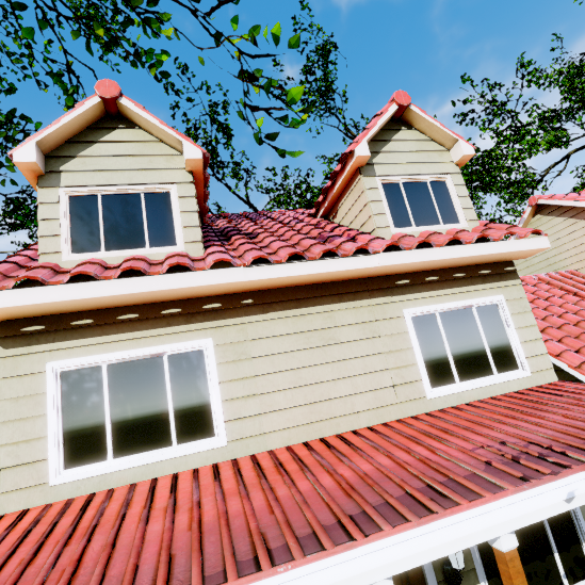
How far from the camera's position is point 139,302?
14.5 ft

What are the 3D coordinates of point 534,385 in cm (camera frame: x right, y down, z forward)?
(393, 152, 567)

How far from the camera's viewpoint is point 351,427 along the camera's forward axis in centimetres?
471

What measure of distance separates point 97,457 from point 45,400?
926mm

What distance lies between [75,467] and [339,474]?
3.05 m

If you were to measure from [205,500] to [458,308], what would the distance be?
15.6ft

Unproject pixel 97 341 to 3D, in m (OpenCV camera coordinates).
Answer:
(-2.50, 0.63, 4.24)

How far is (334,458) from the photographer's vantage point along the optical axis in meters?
3.90

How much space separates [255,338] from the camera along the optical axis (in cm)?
476

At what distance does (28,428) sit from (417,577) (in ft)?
17.0

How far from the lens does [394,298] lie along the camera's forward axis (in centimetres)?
552

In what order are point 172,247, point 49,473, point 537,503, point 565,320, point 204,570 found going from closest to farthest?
point 204,570
point 537,503
point 49,473
point 172,247
point 565,320

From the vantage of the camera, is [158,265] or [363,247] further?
[363,247]

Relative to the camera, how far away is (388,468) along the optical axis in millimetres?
3520

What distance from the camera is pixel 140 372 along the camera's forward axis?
4308 millimetres

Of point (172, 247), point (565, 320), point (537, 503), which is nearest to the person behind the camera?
point (537, 503)

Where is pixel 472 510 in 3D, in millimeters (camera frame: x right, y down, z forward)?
(1433, 1750, 2726)

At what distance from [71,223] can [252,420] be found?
3.68 meters

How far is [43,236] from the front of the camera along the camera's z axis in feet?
14.7

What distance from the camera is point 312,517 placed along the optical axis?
279 centimetres

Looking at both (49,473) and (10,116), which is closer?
(49,473)

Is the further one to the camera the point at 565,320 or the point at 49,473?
the point at 565,320

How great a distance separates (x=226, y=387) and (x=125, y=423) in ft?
4.26
